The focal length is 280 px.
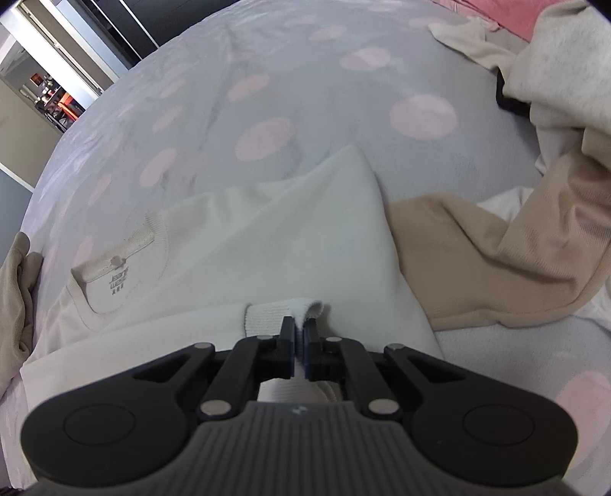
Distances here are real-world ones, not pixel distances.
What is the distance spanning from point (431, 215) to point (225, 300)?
6.24 inches

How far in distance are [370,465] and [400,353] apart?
5.0 cm

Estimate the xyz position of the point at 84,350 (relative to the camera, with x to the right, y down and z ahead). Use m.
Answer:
(-0.206, 0.087, 0.202)

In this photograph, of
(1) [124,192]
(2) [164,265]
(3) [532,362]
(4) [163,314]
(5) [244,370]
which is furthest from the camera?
(1) [124,192]

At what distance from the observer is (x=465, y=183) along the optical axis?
0.654ft

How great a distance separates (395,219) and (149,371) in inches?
6.95

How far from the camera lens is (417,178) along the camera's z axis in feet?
0.71

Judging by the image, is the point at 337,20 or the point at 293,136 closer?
the point at 293,136

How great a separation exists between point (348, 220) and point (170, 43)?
1.20 m

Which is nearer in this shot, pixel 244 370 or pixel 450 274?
pixel 244 370

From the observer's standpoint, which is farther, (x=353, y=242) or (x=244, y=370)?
(x=353, y=242)

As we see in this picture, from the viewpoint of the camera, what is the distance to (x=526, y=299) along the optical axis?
0.14 meters

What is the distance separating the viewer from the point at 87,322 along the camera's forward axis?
27.7 cm

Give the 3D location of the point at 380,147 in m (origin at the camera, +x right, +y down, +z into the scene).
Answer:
(0.071, -0.100, 0.240)

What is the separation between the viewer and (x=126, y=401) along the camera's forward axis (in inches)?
2.06

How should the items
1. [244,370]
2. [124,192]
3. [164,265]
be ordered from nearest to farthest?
[244,370] → [164,265] → [124,192]

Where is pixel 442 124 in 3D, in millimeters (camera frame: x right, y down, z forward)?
(134, -128, 229)

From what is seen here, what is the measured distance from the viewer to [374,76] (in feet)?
0.95

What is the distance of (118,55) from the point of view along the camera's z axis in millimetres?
1392

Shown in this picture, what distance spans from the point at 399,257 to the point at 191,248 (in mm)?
189

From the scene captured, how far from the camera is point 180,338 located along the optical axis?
0.17m

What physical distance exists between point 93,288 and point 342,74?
1.400ft

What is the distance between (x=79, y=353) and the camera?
0.669 ft
